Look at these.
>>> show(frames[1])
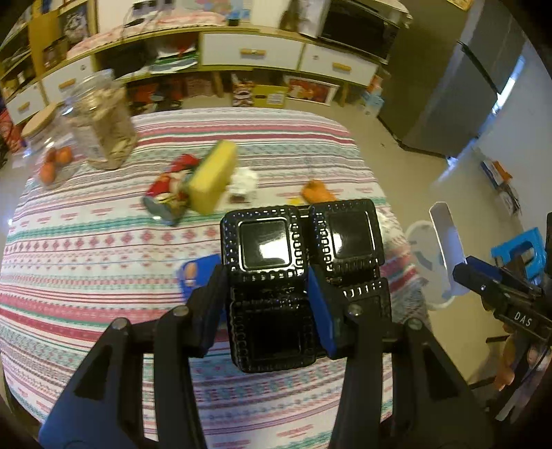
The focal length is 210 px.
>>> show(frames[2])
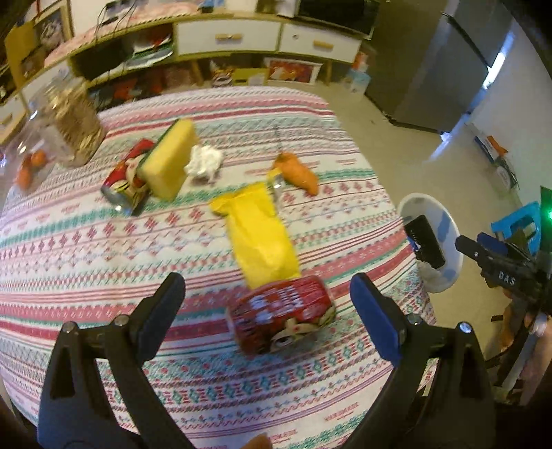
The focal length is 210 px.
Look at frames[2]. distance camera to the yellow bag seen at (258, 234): 8.2 inches
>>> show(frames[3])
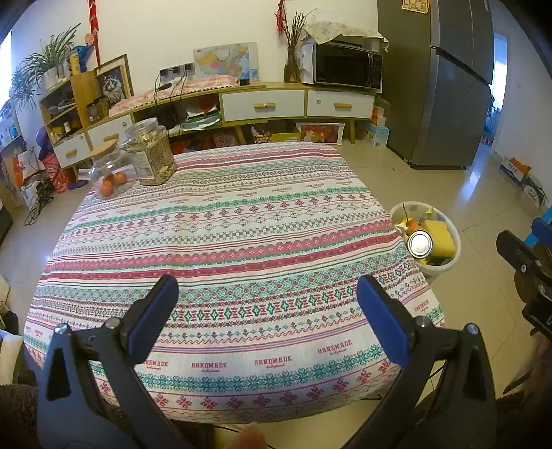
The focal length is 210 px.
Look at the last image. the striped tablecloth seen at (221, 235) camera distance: 13.4 inches
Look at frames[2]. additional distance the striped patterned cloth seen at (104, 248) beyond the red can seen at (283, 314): 1.6 inches
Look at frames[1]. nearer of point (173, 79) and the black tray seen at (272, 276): the black tray seen at (272, 276)
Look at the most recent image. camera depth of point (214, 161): 20.5 inches
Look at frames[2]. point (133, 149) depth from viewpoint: 8.1 inches
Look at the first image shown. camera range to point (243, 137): 14.0 inches
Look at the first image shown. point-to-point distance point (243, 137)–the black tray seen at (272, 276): 11.9 inches
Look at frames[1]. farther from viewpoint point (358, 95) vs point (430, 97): point (358, 95)
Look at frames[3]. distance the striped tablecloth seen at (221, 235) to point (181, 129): 38.6 inches
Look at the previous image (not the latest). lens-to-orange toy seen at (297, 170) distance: 9.9 inches
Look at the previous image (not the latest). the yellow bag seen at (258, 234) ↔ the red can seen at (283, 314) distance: 3.3 inches
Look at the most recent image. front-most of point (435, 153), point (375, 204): point (375, 204)
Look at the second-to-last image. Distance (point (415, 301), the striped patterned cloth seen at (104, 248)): 15.2 inches
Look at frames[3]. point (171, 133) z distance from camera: 42.3 inches
